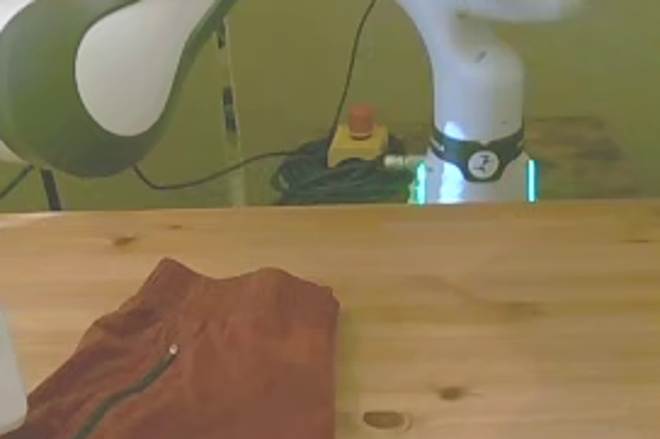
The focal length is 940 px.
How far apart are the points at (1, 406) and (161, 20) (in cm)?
22.4
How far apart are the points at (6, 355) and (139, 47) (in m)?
0.177
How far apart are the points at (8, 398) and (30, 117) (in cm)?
14.8
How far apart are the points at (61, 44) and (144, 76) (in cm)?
4.6
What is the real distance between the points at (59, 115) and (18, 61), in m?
0.032
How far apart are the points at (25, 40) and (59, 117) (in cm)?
4.1
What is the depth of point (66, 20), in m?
0.475
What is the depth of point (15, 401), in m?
0.500
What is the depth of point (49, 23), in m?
0.474
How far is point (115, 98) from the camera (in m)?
0.485
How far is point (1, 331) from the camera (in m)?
0.493
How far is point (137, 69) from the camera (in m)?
0.494
